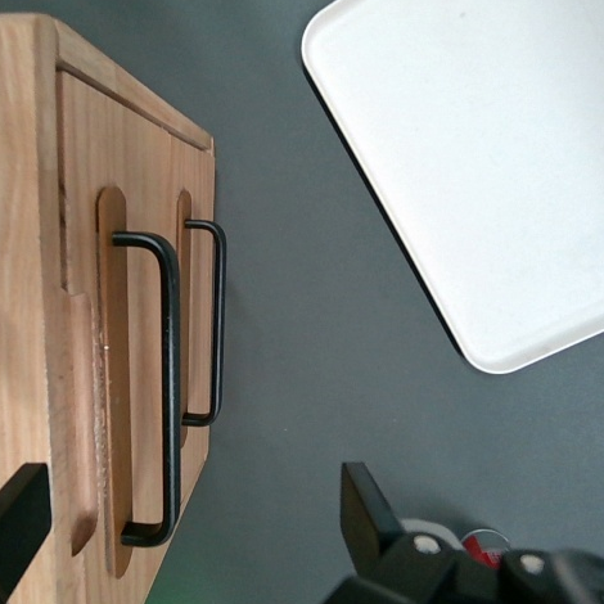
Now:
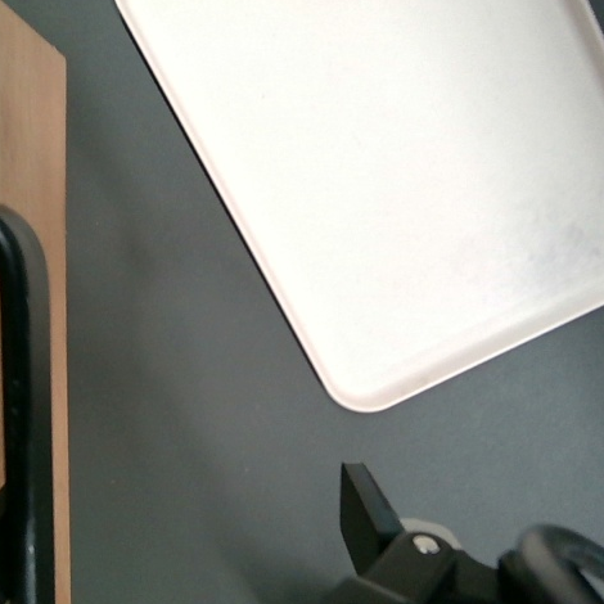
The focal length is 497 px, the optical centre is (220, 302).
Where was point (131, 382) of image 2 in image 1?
[304, 351]
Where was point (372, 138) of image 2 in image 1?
[505, 158]
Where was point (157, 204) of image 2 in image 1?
[329, 214]
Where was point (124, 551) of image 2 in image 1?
[292, 484]
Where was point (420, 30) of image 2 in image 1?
[549, 72]
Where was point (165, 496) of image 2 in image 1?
[327, 441]
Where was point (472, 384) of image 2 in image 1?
[586, 353]
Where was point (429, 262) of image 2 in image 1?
[551, 255]
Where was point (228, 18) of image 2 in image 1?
[390, 69]
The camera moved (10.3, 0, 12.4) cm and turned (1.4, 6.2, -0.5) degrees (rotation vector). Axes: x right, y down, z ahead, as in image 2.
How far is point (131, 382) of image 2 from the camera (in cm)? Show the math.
Match in image 1: (304, 351)
Lens distortion: small
Corrected for the turn = (304, 351) rotated by (-1.4, -6.2, 0.5) degrees = (249, 363)
Disparity in x = 249 − 131 = 118 px
Pixels from centre = 249 − 220 = 29 px
Depth = (focal length × move right − pixels from centre × move ahead) / disparity = (497 × 10.3 − 29 × 12.4) / 118 = (5119.1 − 359.6) / 118 = 4759.5 / 118 = 40.3 cm
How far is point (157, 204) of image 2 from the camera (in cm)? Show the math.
Match in image 1: (329, 214)
Lens distortion: small
Corrected for the turn = (329, 214) rotated by (-1.4, -6.2, 0.5) degrees = (274, 229)
Disparity in x = 274 − 157 = 117 px
Pixels from centre = 274 − 220 = 54 px
Depth = (focal length × move right − pixels from centre × move ahead) / disparity = (497 × 10.3 − 54 × 12.4) / 117 = (5119.1 − 669.6) / 117 = 4449.5 / 117 = 38.0 cm
